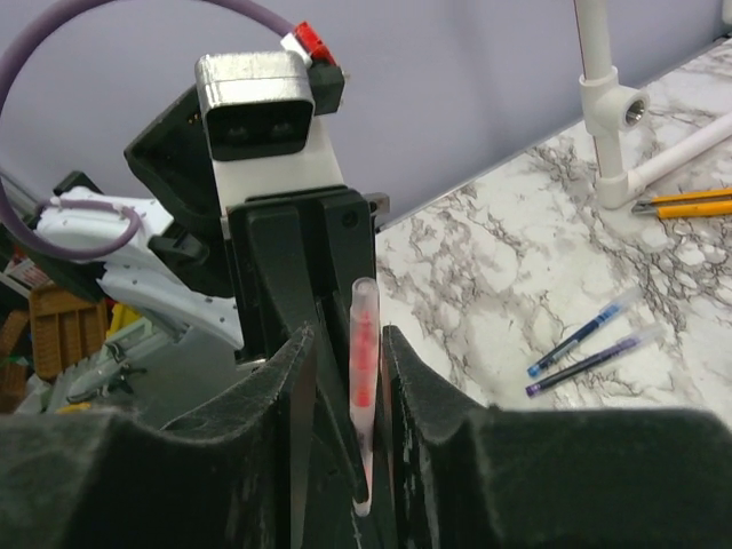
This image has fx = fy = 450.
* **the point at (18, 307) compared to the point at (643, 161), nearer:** point at (643, 161)
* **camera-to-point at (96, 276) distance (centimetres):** 47
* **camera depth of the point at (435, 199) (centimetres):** 70
